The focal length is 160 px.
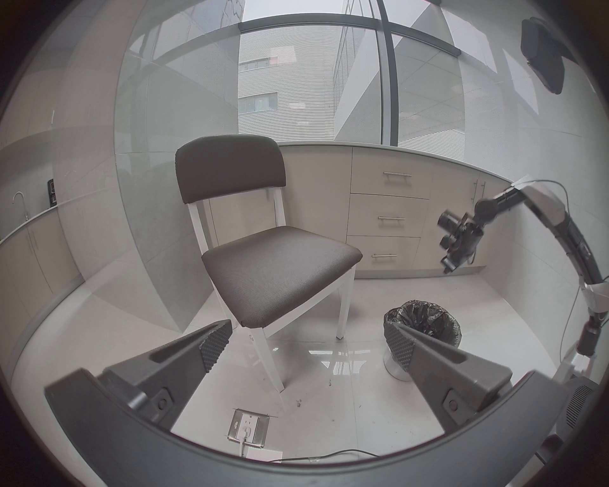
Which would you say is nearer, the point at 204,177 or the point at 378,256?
the point at 204,177

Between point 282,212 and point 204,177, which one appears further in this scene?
point 282,212

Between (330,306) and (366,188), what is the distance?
636 millimetres

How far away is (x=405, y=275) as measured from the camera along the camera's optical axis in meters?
1.019

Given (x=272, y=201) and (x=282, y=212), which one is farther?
(x=272, y=201)

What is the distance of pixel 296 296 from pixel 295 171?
2.035 ft

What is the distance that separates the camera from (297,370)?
0.530 metres

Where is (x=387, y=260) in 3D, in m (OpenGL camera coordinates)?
(0.495, -0.102, -0.918)

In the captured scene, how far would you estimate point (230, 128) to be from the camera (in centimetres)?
99.6

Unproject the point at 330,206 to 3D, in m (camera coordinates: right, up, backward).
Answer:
(0.129, 0.185, -0.803)

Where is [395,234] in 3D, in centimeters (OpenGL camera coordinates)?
(50.4, 4.9, -84.3)

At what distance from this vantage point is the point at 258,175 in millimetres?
554

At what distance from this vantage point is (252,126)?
1102 mm

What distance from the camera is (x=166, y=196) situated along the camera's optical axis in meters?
0.550

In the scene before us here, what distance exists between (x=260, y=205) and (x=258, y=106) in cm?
90.9

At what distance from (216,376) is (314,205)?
864 millimetres

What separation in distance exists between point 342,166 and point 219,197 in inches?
25.41

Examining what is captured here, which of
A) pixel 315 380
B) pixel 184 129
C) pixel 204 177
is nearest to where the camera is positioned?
pixel 204 177

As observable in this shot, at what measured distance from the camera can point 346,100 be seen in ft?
3.160

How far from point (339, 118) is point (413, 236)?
98.1 centimetres

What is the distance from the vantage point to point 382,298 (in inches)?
34.63

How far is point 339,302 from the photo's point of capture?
859 mm

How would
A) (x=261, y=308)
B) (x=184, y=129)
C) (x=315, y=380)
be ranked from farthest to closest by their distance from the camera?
(x=184, y=129)
(x=315, y=380)
(x=261, y=308)
